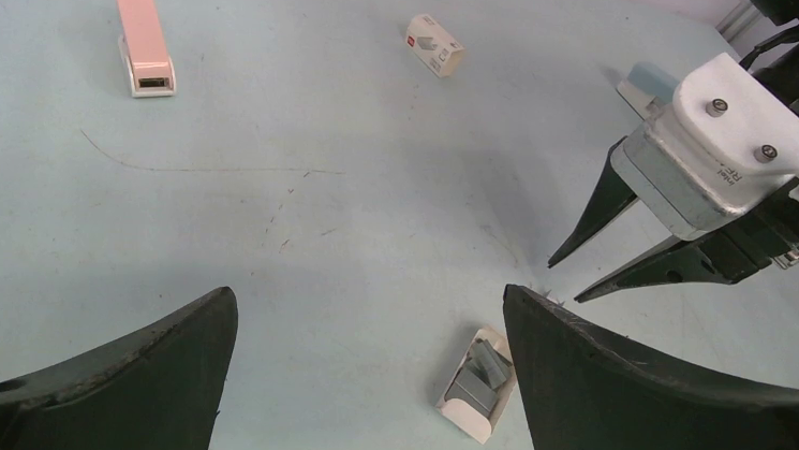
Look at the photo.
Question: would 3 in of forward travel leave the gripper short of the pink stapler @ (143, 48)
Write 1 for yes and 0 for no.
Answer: 1

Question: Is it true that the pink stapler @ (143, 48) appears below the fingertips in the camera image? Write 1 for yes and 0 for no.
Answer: 0.

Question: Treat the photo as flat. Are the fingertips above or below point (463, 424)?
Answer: The fingertips appear above point (463, 424) in the photo.

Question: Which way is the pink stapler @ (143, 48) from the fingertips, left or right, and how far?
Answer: Around 14.3 cm left.

